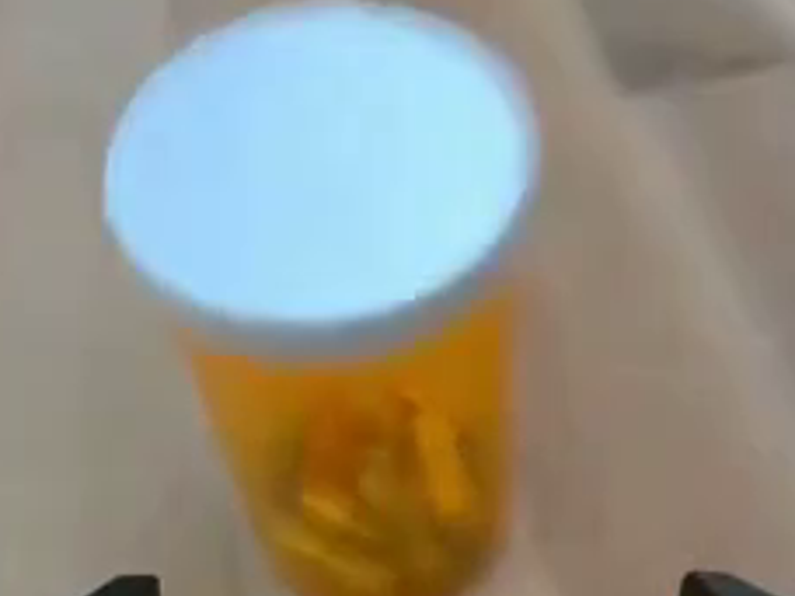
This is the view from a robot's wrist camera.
Can the hand, opened 0.03 m, get around the white cap at (322,144)?
A: Yes
B: No
B

Give the depth of the white cap at (322,144) relative to the camera.
A: 0.070 m
B: 0.121 m
C: 0.040 m
D: 0.212 m
B

